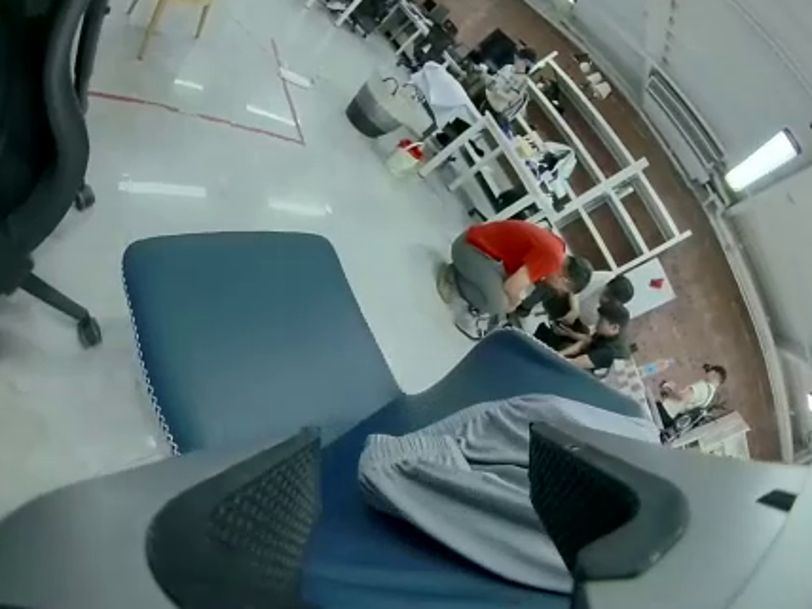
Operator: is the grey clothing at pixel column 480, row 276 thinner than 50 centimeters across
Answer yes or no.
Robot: Yes.
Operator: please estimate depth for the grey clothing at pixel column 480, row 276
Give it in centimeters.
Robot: 164.8
